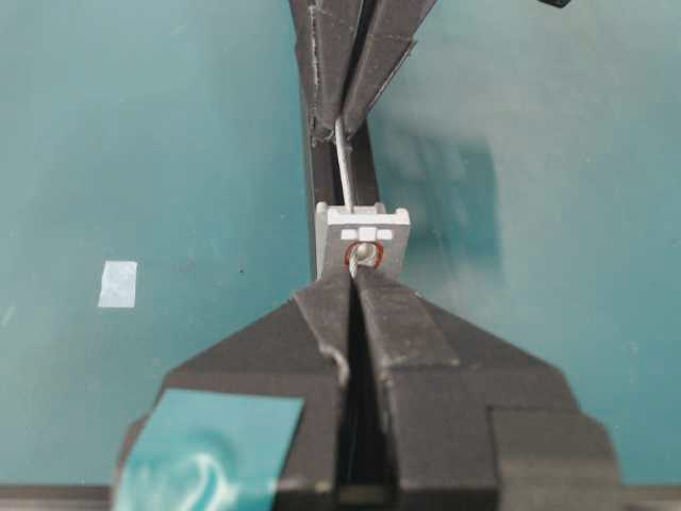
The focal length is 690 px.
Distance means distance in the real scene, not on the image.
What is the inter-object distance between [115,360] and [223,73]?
0.14 m

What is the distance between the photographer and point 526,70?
0.31 m

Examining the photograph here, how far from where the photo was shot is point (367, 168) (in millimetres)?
203

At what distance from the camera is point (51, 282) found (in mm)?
214

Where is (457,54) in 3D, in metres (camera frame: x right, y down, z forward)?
(0.054, -0.094, 0.309)

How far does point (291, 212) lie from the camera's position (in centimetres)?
24.1

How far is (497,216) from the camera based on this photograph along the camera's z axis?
25.0 cm

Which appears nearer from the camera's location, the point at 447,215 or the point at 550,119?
the point at 447,215

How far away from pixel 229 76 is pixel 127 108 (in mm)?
44

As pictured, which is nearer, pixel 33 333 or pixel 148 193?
pixel 33 333

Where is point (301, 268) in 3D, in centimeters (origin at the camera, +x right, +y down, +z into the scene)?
(-1.1, 0.1, 22.6)

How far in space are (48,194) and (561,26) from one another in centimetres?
24.4

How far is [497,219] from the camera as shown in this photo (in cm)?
24.9

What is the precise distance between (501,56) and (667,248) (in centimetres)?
11.7

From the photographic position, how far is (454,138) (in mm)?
274

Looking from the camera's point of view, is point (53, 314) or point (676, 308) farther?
point (676, 308)

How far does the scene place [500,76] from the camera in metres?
0.30

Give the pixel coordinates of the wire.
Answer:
[343,169]
